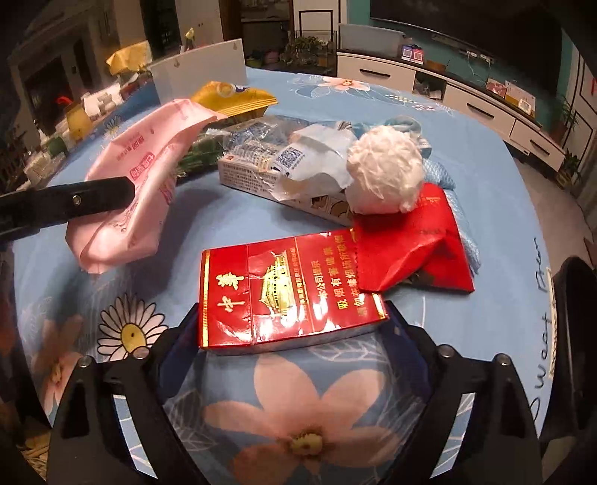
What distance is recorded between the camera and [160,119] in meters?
0.114

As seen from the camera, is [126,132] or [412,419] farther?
[126,132]

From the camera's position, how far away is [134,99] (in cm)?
33.6

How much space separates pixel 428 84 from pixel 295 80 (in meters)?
1.441

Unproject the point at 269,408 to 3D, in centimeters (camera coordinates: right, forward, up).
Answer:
(-1.3, 9.0, -8.0)

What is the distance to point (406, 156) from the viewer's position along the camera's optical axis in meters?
0.088

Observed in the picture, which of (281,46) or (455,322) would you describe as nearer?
(455,322)

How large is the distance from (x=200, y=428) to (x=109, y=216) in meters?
0.123

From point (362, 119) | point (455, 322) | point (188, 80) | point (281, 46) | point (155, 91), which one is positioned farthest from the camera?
point (281, 46)

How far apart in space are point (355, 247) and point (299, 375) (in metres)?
0.071

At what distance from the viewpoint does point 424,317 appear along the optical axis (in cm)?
11.3

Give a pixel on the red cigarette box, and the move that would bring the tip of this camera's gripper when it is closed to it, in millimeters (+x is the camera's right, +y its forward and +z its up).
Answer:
(284, 291), offset (-7, -24, 14)

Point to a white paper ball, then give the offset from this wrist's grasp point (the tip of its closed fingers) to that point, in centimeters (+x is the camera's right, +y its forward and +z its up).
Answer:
(384,175), offset (3.6, -4.1, 6.4)

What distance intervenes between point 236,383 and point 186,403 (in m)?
0.032

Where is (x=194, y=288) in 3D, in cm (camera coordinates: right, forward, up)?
(-6.3, 13.1, -2.9)

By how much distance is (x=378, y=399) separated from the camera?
0.089 metres

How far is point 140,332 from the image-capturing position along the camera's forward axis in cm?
11.2

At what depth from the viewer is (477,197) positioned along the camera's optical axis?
0.172 m

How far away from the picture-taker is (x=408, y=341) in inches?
3.08
